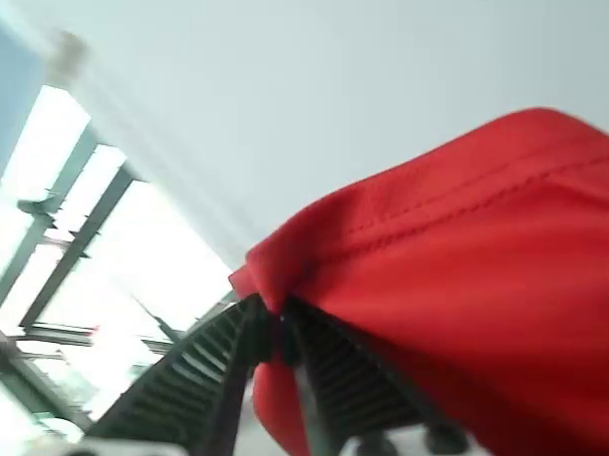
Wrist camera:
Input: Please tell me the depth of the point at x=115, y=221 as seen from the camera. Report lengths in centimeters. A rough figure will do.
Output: 110 centimeters.
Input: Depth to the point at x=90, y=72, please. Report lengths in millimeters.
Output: 629 millimeters.
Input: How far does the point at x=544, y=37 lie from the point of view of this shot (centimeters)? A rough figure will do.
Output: 43 centimeters.
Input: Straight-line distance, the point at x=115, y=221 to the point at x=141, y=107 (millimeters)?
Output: 551 millimeters.
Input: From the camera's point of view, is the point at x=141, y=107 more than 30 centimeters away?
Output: Yes.
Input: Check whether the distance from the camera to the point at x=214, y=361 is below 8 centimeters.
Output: No.
